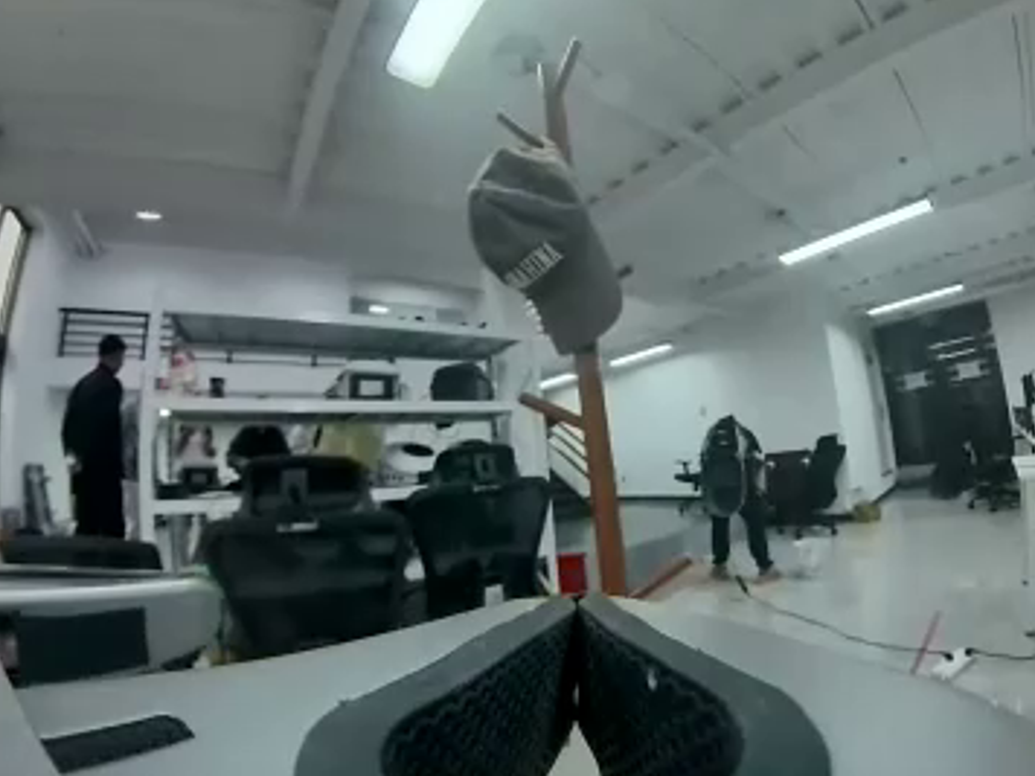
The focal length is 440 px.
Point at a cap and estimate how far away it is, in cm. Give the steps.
Pixel: (533, 231)
Edges: (493, 271), (591, 226)
Size in the image = sqrt((591 - 493)^2 + (271 - 226)^2) = 108 px
True size ≈ 12.4 cm
Distance = focal length * true size / size in the image = 440 * 12.4 / 108 = 50.5 cm
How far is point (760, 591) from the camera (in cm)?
284.5
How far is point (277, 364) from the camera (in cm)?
469.1
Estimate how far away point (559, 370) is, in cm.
639.3
